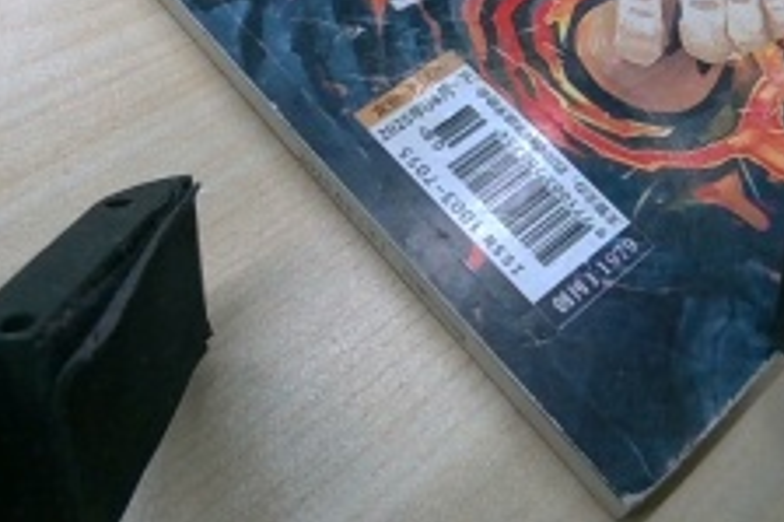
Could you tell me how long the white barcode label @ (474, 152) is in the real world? around 1.5 in
